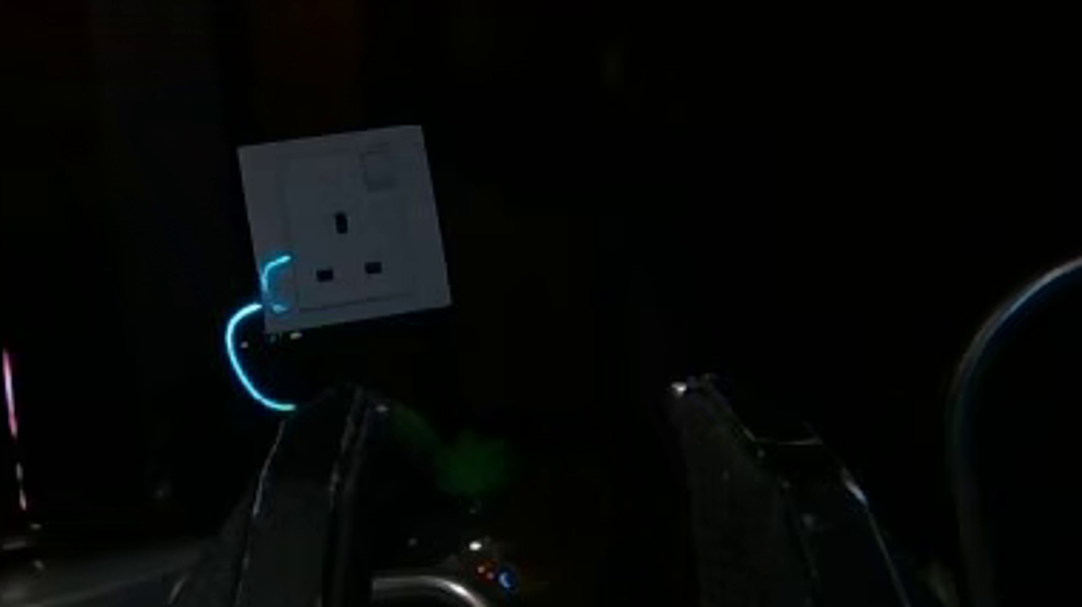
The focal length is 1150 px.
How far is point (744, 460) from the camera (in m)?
0.09
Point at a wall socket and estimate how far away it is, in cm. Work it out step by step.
Position in the image: (340, 203)
Opposite edges: (254, 241), (434, 212)
Apparent size = √((434 - 254)² + (241 - 212)²) = 182 px
Actual size ≈ 8.2 cm
Distance = focal length × actual size / apparent size = 1150 × 8.2 / 182 = 51.8 cm
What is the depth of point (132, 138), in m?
0.51
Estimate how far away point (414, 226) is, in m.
0.52
